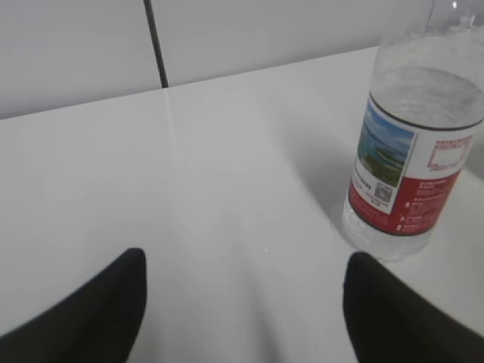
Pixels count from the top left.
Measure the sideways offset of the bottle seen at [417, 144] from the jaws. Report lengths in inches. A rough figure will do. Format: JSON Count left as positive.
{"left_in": -4}
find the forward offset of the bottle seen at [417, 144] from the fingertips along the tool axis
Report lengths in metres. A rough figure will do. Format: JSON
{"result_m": 0.09}
